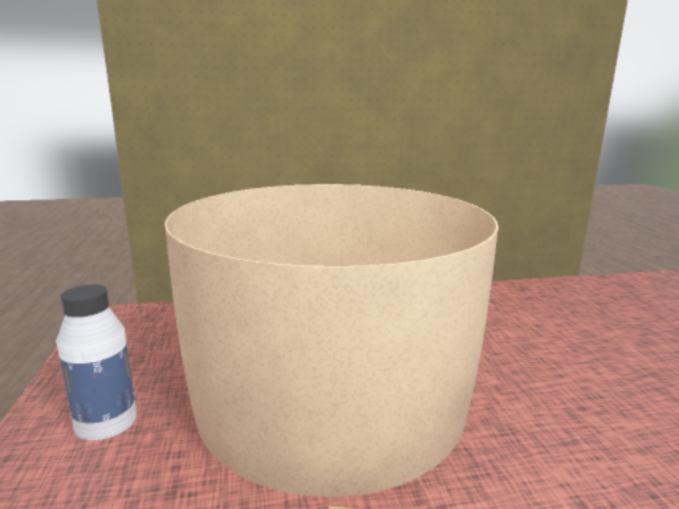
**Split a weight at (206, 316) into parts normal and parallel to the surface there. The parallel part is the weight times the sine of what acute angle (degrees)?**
89

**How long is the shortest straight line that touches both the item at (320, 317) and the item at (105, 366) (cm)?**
4.0

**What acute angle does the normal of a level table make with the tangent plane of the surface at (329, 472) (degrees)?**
6

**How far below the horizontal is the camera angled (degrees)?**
19

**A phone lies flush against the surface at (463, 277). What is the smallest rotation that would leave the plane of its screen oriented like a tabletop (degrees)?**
90

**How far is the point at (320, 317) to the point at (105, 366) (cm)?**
18.6

